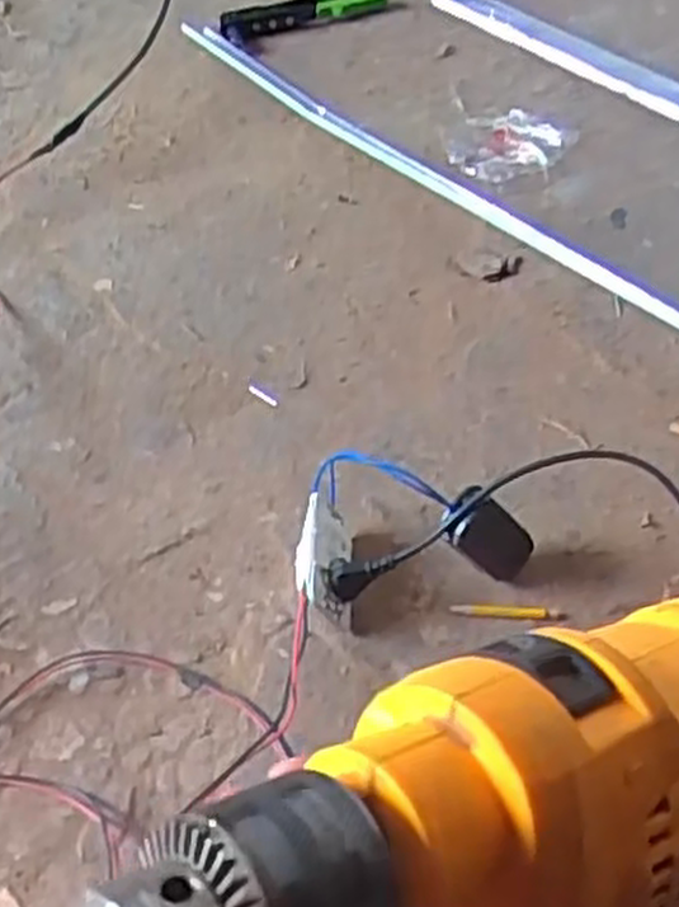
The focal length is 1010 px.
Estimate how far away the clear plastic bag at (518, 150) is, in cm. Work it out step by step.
Edges: (446, 155), (576, 132)
True size ≈ 16.2 cm
Apparent size = √((576 − 446)² + (155 − 132)²) = 132 px
Depth = focal length × true size / apparent size = 1010 × 16.2 / 132 = 124.0 cm
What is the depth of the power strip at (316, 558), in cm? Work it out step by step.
Edges: (326, 494), (325, 616)
True size ≈ 10.1 cm
Apparent size = √((326 − 325)² + (616 − 494)²) = 122 px
Depth = focal length × true size / apparent size = 1010 × 10.1 / 122 = 83.6 cm
